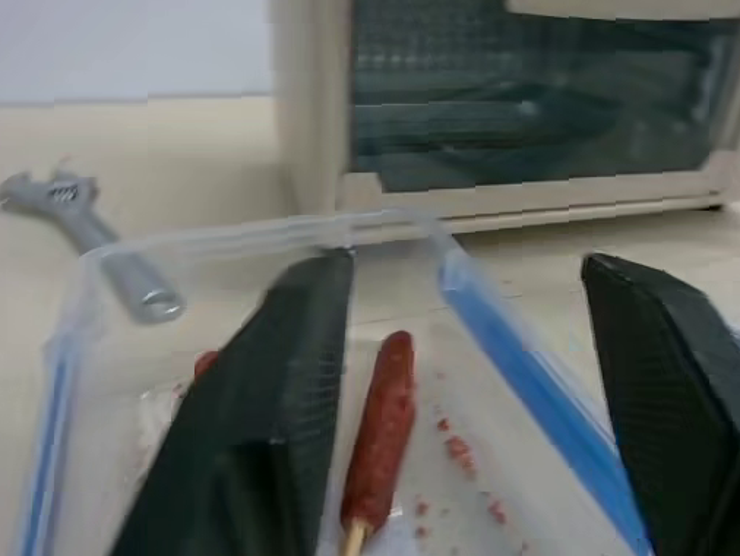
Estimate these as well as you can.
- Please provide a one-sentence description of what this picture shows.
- Two dark gripper jaws are positioned over a clear container with blue edging that holds a red-brown sausage on a stick, with an adjustable wrench and a cream-coloured appliance with a dark glass door nearby.
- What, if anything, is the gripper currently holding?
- Nothing; its jaws are open.
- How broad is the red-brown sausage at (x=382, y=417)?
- 1.6 centimetres.
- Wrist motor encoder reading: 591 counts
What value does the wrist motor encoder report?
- 591 counts.
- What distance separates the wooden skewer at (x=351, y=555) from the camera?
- 16.6 centimetres.
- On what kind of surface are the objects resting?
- A light cream-coloured tabletop.
